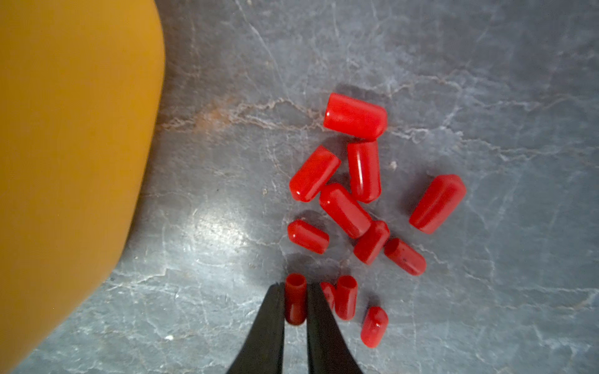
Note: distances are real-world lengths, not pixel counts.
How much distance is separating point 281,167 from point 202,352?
10.8cm

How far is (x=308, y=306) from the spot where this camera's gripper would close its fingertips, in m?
0.02

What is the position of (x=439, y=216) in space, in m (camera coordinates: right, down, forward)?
(0.059, 0.014, 0.085)

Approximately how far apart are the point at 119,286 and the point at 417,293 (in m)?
0.15

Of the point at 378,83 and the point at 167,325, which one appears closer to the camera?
the point at 378,83

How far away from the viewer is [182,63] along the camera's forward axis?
0.269ft

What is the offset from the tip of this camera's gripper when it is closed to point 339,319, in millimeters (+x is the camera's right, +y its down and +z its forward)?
(23, 16, 14)

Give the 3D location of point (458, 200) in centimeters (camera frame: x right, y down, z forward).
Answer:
(6.5, 0.7, 8.3)

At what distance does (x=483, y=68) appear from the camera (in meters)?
0.08

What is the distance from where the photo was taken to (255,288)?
0.10 m

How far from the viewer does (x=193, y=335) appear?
113 millimetres

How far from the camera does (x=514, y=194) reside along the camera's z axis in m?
0.09

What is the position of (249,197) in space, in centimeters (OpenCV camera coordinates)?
(-2.1, 0.7, 9.4)

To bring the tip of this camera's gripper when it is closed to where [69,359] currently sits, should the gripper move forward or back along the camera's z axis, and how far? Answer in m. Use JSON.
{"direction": "forward", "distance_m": 0.023}

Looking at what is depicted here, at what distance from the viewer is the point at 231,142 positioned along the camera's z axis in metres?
0.09

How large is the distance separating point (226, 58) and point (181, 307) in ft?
0.37

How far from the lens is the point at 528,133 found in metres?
0.09

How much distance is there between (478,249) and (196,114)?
13.9 centimetres

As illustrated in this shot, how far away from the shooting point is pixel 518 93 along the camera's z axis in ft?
0.27

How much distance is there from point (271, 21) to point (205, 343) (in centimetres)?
14.9

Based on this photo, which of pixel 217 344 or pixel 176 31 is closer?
pixel 176 31

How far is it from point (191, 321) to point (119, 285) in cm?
4.0

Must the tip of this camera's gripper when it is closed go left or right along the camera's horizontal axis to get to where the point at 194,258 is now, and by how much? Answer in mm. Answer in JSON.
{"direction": "left", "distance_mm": 49}

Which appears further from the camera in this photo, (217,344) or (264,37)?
(217,344)

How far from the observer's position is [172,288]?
106 millimetres
